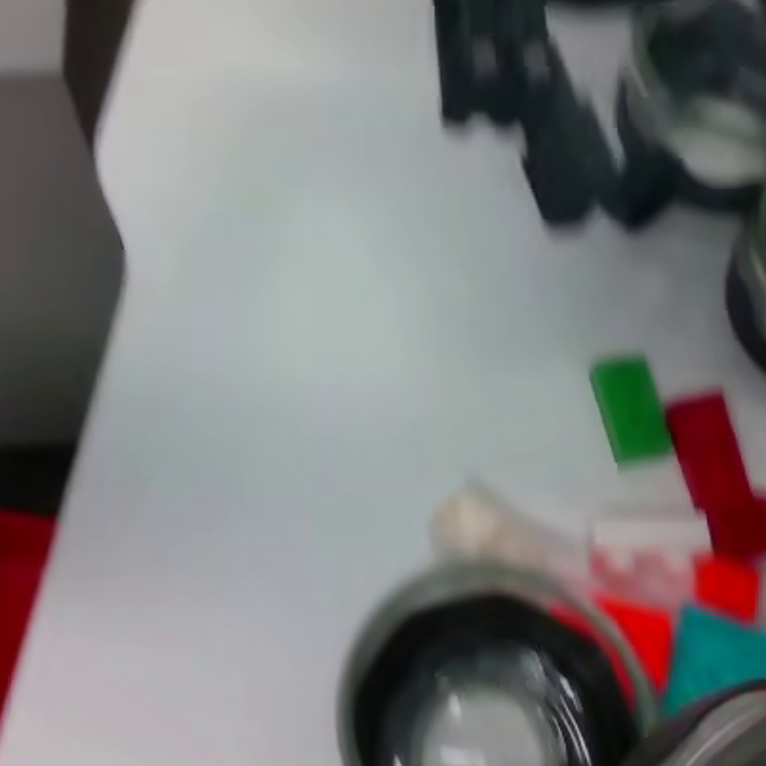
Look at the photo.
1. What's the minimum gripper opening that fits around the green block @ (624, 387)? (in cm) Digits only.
1.8
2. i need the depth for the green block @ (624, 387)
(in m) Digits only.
0.350
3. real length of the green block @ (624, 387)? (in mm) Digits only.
31
